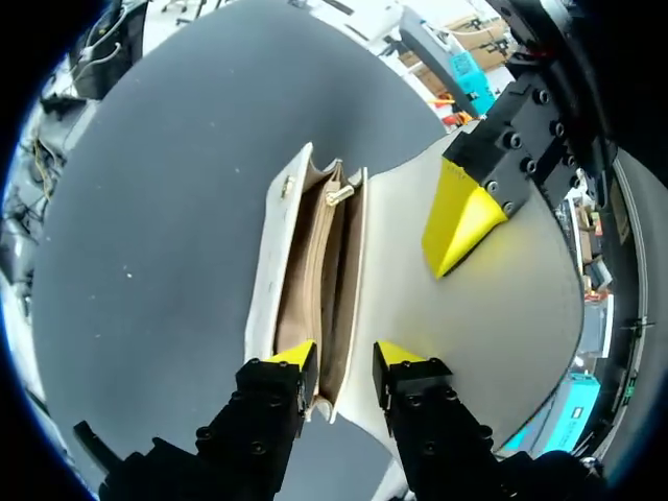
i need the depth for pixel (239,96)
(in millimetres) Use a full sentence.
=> The distance between the lens and pixel (239,96) is 206 mm.
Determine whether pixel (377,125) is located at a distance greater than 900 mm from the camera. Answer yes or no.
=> No
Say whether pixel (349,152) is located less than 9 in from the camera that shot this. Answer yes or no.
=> No
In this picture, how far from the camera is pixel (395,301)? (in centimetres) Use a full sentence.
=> The distance from the camera to pixel (395,301) is 11.3 cm.
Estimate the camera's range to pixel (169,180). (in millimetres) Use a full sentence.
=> Pixel (169,180) appears at a camera distance of 165 mm.
